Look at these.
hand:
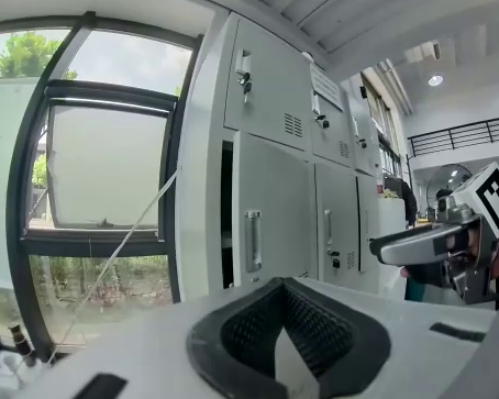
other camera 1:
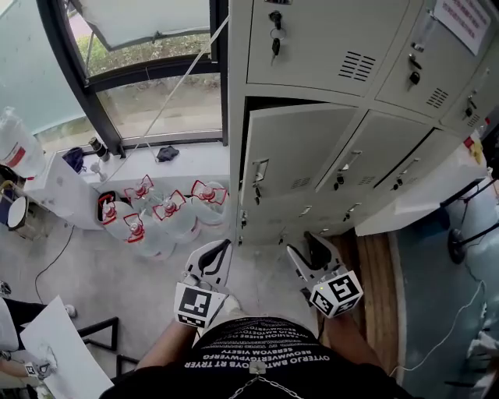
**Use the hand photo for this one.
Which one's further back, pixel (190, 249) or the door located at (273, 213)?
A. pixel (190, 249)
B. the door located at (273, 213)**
A. pixel (190, 249)

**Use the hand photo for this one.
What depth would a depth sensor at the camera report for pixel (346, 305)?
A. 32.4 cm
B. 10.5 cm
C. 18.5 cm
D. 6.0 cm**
D. 6.0 cm

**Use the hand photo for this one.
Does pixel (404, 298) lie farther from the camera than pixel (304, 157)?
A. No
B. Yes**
B. Yes

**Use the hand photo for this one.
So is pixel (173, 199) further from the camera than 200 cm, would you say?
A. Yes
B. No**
B. No

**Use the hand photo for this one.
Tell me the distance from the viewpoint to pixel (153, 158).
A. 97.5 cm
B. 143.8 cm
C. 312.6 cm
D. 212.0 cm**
A. 97.5 cm

